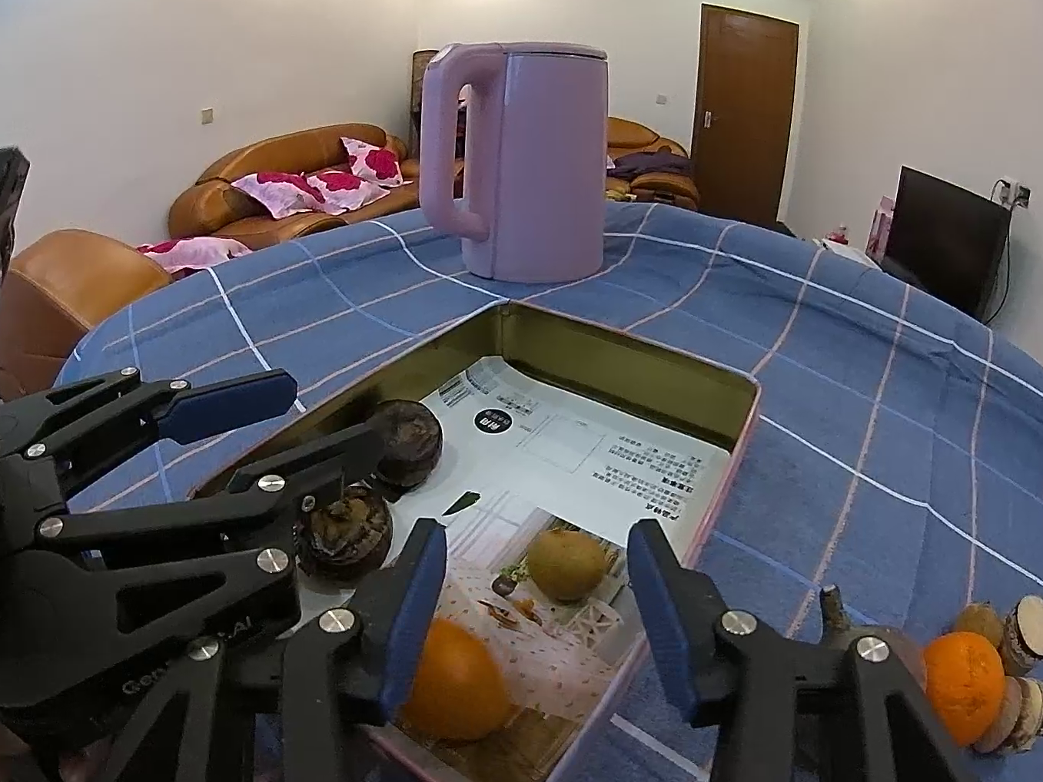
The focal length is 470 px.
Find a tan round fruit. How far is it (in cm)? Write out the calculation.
Position in the image: (567, 563)
Opposite edges: (538, 535), (593, 589)
Size in pixels = √((593 − 538)² + (589 − 535)²) = 77 px
Real size ≈ 2.7 cm
Distance = focal length × real size ÷ size in pixels = 470 × 2.7 ÷ 77 = 16.5 cm
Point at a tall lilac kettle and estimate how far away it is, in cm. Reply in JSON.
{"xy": [529, 164], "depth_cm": 35.1}
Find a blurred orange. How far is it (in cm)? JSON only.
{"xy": [456, 686], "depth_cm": 10.8}
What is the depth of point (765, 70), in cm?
296.0
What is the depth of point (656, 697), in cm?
13.0
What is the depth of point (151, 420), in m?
0.12
